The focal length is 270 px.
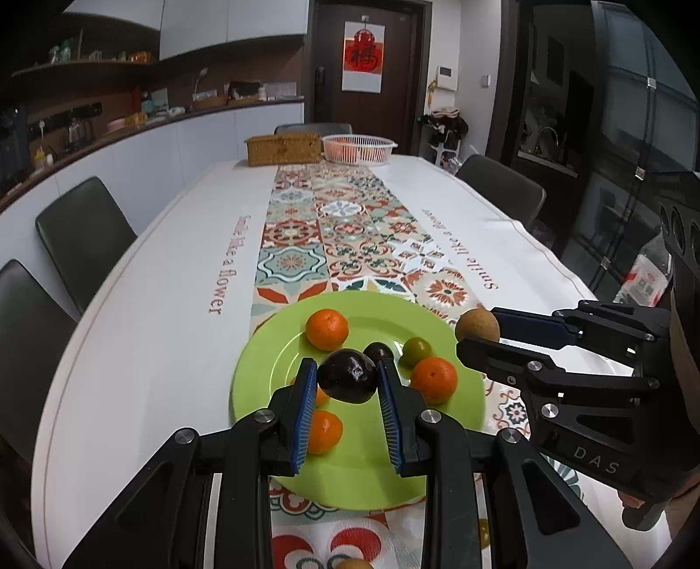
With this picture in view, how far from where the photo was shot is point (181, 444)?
60 millimetres

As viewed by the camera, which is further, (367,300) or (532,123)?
(532,123)

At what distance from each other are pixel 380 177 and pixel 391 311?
1.865 ft

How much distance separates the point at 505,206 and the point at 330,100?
73.79 inches

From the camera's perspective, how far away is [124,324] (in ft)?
0.872

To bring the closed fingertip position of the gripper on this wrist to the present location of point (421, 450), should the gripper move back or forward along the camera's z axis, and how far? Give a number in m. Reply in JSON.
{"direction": "back", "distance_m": 0.063}

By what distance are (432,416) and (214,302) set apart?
0.302m

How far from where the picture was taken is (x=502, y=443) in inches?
2.41

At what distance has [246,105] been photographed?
4.400ft

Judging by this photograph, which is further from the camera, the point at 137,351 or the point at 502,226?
the point at 502,226

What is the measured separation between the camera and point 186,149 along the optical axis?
1400 mm

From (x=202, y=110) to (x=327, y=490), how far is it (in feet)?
6.681

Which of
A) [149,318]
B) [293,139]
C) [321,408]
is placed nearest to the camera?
[321,408]

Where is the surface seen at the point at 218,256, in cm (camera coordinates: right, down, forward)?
(-20.0, -6.3, 38.3)

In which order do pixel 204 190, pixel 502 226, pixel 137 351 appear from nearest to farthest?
pixel 137 351 → pixel 502 226 → pixel 204 190

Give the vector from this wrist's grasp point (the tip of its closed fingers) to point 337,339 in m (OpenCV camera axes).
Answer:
(-0.008, 0.003, 0.112)

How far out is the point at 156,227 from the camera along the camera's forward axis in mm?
470

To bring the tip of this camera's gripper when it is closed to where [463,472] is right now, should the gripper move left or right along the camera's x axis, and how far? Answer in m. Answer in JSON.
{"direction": "right", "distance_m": 0.030}

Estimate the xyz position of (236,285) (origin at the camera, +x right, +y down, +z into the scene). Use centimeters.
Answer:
(-14.5, -1.5, 33.2)

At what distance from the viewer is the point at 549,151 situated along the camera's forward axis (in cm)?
193.3

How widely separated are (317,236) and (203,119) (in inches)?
65.18

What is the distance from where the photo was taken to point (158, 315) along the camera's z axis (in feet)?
0.928

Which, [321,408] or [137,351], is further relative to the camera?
[137,351]

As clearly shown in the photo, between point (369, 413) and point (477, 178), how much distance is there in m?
0.799

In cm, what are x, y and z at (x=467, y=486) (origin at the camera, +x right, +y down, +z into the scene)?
(2.9, 4.6, 4.9)

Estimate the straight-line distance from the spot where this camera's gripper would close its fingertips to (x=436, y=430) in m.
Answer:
0.066

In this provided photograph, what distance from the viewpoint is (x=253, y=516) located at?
1.64 inches
